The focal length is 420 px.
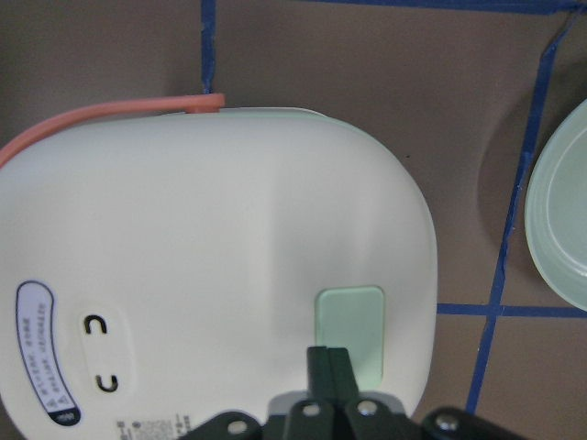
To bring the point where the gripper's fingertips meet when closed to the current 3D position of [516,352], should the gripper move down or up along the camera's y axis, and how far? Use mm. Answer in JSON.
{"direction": "down", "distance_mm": 60}

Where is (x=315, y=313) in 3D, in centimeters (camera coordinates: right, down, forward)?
(0.7, 3.7, 16.5)

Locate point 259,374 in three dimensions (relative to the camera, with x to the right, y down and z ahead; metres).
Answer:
(-0.016, 0.063, 0.169)

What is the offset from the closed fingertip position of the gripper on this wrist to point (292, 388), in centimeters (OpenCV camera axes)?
(-1.4, 0.9, 1.2)

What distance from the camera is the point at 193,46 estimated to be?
0.297 metres

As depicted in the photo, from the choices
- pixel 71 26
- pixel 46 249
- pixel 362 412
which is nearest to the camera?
pixel 362 412

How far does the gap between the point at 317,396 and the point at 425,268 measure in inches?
2.88

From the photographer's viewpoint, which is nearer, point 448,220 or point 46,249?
point 46,249

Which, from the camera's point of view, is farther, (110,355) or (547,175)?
(547,175)

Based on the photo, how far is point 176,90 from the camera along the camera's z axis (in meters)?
0.306

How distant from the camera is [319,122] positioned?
6.60 inches

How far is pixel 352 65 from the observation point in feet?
0.991

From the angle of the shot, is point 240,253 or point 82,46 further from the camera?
point 82,46

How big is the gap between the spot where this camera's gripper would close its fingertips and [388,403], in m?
0.030

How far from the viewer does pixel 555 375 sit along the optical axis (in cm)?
38.4

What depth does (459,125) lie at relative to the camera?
0.316 m

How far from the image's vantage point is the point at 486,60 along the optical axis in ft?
0.992

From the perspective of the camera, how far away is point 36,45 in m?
0.297

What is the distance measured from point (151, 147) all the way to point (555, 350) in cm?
38.7

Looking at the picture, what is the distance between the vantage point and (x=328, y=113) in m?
0.312

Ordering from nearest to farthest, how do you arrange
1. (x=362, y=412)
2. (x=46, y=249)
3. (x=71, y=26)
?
(x=362, y=412)
(x=46, y=249)
(x=71, y=26)

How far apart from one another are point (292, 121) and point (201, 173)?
41 millimetres

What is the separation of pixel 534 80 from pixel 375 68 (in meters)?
0.116

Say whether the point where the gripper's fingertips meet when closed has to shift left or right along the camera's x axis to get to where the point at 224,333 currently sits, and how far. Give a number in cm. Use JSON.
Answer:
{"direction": "left", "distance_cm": 4.0}

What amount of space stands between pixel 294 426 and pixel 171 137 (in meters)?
0.108

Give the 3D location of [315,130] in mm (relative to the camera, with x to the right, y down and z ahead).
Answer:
(6, -33, 163)

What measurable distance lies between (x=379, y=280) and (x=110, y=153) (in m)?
0.111
